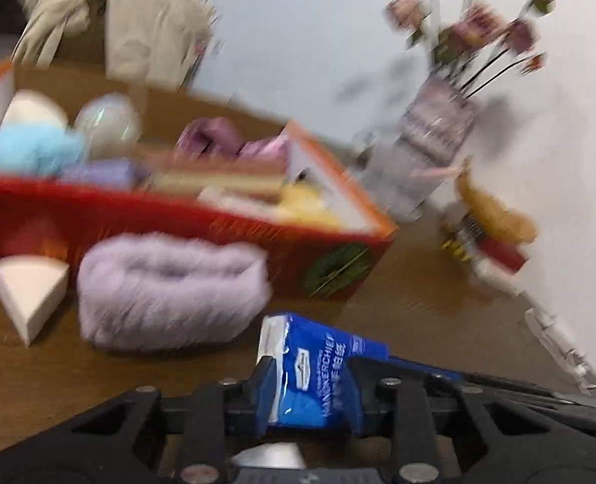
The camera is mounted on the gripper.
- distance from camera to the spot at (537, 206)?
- About 62 centimetres from the camera.
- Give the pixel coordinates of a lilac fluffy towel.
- (172, 289)
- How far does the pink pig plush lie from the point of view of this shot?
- The camera can't see the pink pig plush from here.
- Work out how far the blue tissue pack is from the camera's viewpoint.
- Roughly 17 centimetres from the viewpoint.
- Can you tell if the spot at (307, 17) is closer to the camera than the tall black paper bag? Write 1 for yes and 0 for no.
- I don't see a tall black paper bag.
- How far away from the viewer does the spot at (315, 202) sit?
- I'd estimate 31 centimetres.
